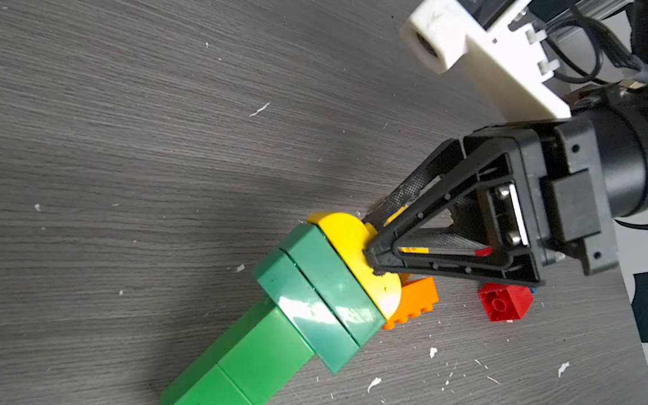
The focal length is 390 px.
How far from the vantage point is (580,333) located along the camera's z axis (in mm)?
515

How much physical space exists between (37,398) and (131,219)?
0.307ft

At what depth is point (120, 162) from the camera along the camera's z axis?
0.221 m

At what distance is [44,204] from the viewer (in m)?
0.191

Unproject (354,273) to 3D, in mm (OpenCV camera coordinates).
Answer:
(15, 35, 201)

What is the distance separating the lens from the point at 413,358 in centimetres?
31.8

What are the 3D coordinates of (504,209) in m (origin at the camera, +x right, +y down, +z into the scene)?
(0.083, 0.004, 0.187)

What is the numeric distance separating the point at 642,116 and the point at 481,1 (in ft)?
0.302

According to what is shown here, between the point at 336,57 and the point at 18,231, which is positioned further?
the point at 336,57

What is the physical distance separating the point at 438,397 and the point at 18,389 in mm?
294

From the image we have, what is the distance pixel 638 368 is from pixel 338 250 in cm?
64.3

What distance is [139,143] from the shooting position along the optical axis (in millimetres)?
231

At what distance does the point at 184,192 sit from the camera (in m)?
0.239

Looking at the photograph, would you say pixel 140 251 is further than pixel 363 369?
No

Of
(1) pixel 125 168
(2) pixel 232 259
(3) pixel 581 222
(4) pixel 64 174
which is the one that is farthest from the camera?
(2) pixel 232 259

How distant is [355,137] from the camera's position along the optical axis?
355mm

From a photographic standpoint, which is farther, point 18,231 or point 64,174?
point 64,174

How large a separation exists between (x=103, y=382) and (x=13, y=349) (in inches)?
1.67

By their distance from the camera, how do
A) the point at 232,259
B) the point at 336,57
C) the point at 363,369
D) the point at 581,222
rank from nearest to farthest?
the point at 581,222
the point at 232,259
the point at 363,369
the point at 336,57

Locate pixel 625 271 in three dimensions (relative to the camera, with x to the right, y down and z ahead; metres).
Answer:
(0.535, 0.119, 0.722)

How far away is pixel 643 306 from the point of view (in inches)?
27.40

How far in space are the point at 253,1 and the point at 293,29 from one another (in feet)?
0.129

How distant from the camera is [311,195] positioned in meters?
0.303
